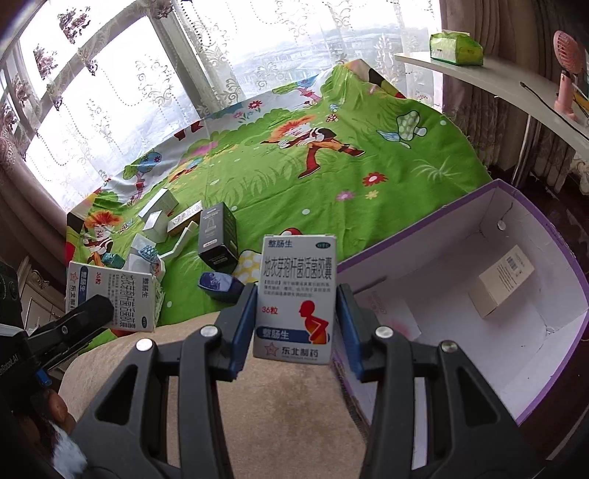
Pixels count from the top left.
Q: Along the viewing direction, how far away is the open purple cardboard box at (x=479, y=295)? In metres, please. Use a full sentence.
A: The z-distance from the camera to the open purple cardboard box at (x=479, y=295) is 0.221 m.
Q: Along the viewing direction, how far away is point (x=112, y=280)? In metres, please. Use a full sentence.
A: The z-distance from the camera to point (x=112, y=280) is 0.103 m.
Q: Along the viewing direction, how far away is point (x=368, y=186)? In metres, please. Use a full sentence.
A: The z-distance from the camera to point (x=368, y=186) is 0.294 m.
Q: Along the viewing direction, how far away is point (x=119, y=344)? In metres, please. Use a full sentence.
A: The z-distance from the camera to point (x=119, y=344) is 0.176 m.
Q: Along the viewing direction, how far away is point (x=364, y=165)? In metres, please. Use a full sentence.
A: The z-distance from the camera to point (x=364, y=165) is 0.325 m.
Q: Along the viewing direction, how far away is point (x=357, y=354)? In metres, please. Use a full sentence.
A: The z-distance from the camera to point (x=357, y=354) is 0.070 m.
